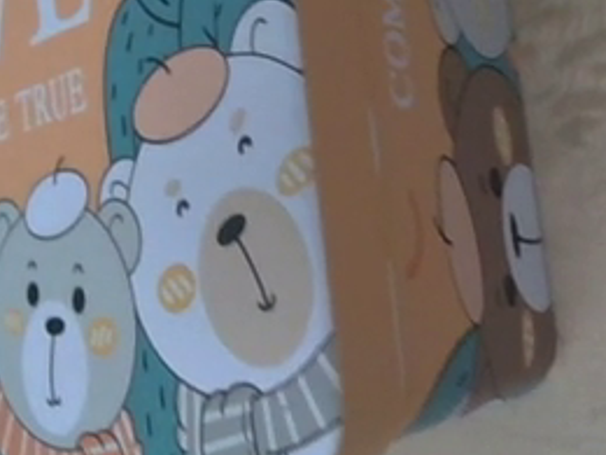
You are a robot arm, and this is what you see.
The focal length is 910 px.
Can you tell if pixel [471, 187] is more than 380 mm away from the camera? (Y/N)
N

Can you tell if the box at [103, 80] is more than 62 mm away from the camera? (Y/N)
Y

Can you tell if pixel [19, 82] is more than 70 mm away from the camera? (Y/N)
Y

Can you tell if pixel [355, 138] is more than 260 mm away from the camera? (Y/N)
N

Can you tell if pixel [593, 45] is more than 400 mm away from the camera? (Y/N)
N

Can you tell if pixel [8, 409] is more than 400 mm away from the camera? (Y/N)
N

